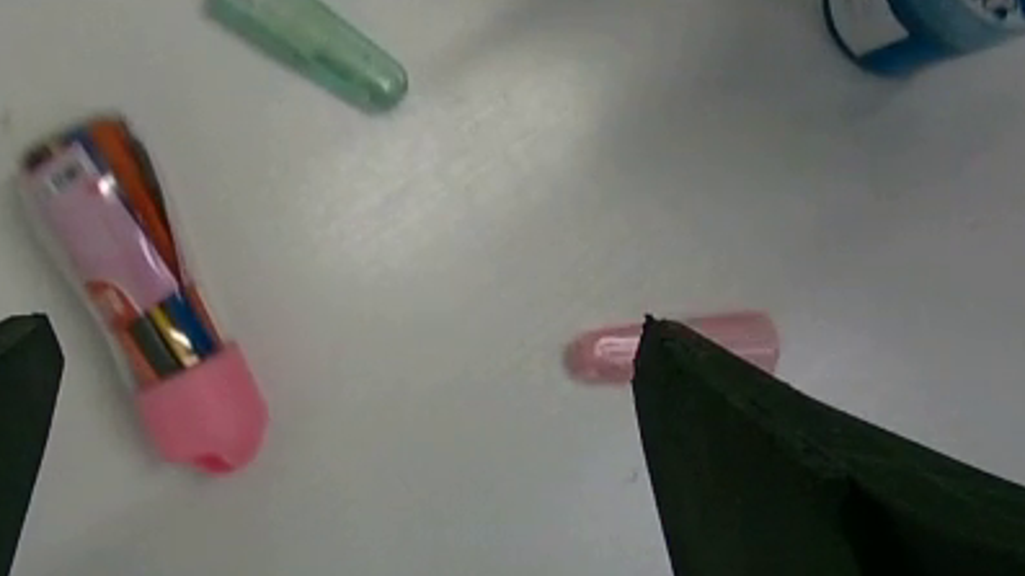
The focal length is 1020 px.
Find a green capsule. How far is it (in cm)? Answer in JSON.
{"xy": [300, 29], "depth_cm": 38.8}
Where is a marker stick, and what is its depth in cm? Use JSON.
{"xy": [135, 288], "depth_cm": 34.5}
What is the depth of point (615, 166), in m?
0.42
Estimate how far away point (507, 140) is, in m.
0.41
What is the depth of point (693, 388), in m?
0.12
